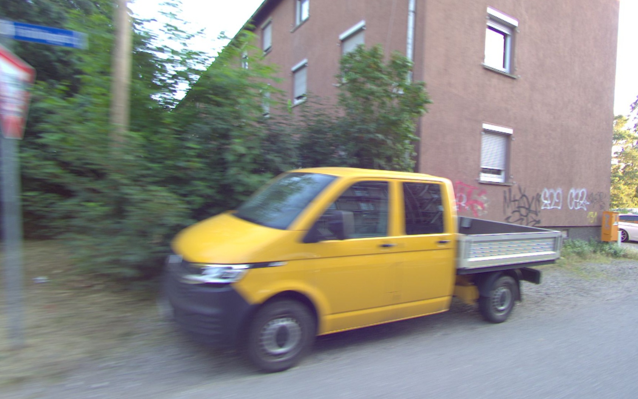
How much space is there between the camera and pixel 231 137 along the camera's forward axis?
596cm

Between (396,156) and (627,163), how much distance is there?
58.3 m

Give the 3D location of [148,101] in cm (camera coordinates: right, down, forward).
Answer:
(-280, -154, 626)

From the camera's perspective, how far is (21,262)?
6.87m

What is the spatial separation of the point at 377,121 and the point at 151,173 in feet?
12.7

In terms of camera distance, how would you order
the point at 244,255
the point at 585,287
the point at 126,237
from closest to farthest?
the point at 244,255 < the point at 126,237 < the point at 585,287

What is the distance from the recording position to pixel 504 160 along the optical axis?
999 centimetres

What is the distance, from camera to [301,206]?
366 cm

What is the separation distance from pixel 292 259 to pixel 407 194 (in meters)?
1.60

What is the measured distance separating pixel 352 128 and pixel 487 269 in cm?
322

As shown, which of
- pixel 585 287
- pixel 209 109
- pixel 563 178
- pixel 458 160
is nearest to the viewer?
pixel 209 109

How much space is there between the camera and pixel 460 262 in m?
4.54

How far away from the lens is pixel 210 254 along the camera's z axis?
3282mm

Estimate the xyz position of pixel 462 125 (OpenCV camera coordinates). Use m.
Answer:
(3.49, -1.73, 8.96)

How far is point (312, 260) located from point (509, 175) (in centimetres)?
840

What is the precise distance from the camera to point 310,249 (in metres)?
3.54

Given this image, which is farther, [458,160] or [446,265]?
[458,160]

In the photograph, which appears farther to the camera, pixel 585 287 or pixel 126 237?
pixel 585 287

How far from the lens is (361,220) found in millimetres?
4284

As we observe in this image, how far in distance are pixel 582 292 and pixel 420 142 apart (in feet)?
14.0

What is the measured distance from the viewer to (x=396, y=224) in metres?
4.10

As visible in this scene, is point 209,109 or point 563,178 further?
point 563,178

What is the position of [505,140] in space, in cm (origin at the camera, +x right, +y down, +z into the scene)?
(507, -153, 999)
